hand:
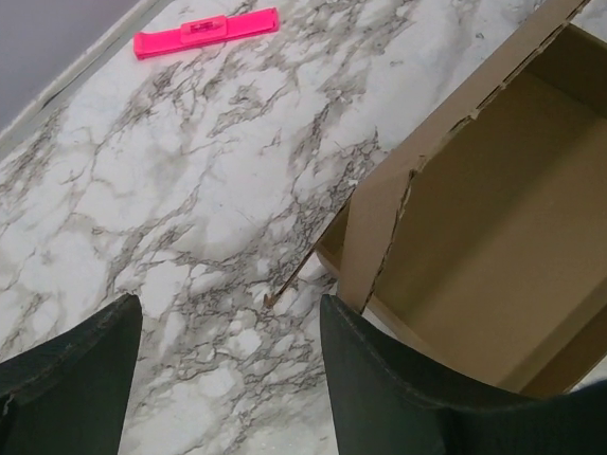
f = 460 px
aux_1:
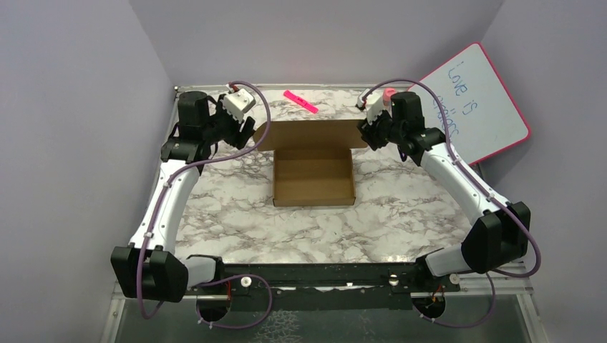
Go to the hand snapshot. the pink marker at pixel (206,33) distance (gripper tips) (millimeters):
418
